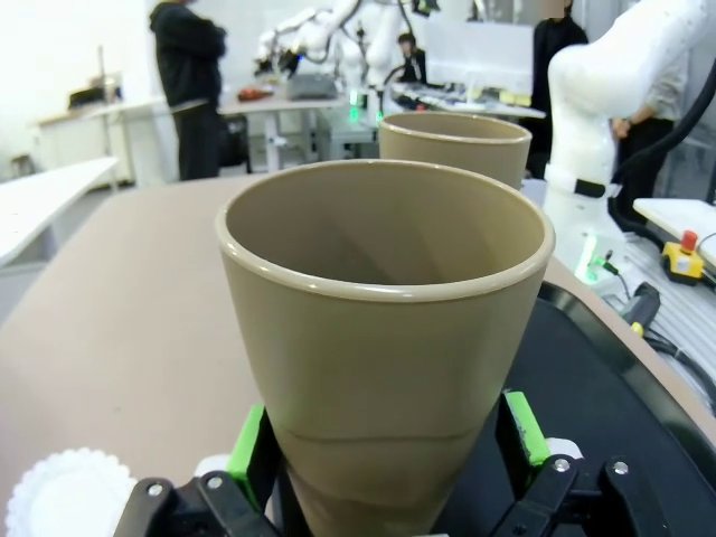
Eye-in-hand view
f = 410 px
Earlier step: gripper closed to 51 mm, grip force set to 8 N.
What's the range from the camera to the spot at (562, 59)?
52.7 centimeters

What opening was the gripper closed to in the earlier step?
The gripper was closed to 51 mm.

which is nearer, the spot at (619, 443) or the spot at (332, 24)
the spot at (619, 443)

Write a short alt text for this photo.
A robot gripper holds a beige cup above a table in a lab, with robot arms and people in the background.

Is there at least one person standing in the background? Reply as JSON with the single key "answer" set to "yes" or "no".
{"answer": "yes"}

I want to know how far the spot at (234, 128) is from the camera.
264.1 centimeters

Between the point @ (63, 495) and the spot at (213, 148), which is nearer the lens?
the point @ (63, 495)

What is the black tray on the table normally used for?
A tray is normally used for carrying or holding items such as cups and dishes.

